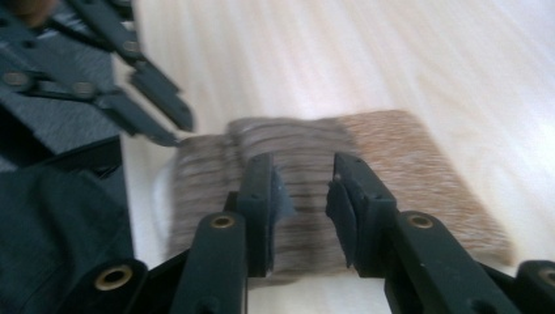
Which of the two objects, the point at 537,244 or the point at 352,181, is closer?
the point at 352,181

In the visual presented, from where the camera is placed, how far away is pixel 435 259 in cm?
5.7

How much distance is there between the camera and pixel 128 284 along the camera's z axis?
55mm

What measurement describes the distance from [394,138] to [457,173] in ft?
0.165

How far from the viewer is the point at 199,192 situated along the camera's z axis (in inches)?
7.27

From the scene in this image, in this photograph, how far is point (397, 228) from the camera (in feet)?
0.225

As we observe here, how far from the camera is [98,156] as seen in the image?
0.386 m

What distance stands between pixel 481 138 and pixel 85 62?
1.092 meters

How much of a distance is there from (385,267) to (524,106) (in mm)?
238

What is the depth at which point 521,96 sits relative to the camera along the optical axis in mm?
230

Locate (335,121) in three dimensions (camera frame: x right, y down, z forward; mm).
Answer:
(45, -27, 217)

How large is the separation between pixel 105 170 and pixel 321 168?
0.882ft

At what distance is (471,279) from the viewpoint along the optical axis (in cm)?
5.2

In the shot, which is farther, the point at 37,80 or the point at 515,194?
the point at 515,194

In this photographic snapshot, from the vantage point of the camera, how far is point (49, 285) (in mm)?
243

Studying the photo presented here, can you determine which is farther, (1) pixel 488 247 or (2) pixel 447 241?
(1) pixel 488 247

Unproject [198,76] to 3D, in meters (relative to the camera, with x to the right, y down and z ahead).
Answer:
(-0.065, -0.066, 0.234)

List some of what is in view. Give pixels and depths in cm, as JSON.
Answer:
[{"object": "cloth", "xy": [308, 139], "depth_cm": 20.0}]
